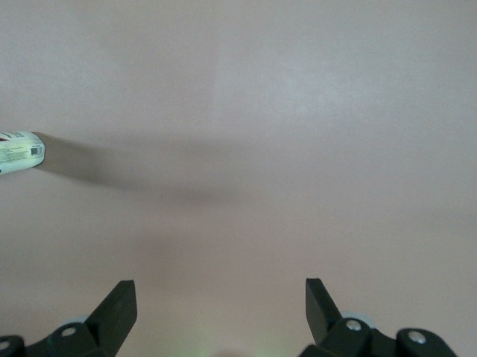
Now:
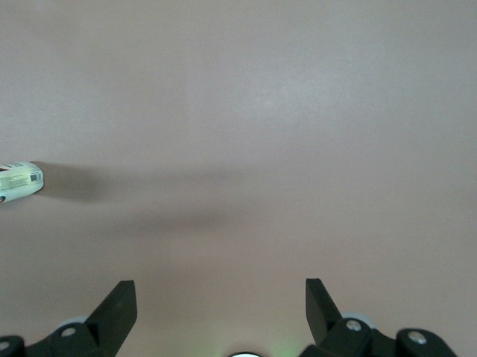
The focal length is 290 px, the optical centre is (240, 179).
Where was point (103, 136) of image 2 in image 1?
[115, 116]
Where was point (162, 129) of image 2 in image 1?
[181, 118]
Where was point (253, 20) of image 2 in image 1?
[300, 13]
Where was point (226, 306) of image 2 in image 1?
[220, 311]
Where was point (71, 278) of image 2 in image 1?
[62, 260]
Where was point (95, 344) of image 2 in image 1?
on the gripper
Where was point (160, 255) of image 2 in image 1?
[159, 250]
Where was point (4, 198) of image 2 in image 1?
[0, 170]
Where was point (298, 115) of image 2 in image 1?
[330, 126]
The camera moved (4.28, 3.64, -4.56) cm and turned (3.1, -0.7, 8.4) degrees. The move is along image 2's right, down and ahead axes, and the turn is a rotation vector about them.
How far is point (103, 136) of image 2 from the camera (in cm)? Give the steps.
Match in image 1: (115, 116)
Lens distortion: small
With the camera's turn undone = (115, 116) rotated by (-3.1, 0.7, -8.4) degrees = (114, 151)
Parallax in y = 151 - 136 = 15 px
Pixels from centre = 151 - 179 = -28 px
Depth = (focal length * move down - pixels from centre * move ahead) / parallax = (290 * 3.64 - (-28) * (-4.56)) / 15 = (1055.6 - 127.68) / 15 = 927.92 / 15 = 61.9 cm
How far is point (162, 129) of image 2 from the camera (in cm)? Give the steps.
Match in image 1: (181, 118)
Lens distortion: small
With the camera's turn undone = (181, 118) rotated by (-3.1, 0.7, -8.4) degrees = (178, 143)
Parallax in x = 178 - 162 = 16 px
Pixels from centre = 178 - 240 = -62 px
Depth = (focal length * move right - pixels from centre * move ahead) / parallax = (290 * 4.28 - (-62) * (-4.56)) / 16 = (1241.2 - 282.72) / 16 = 958.48 / 16 = 59.9 cm
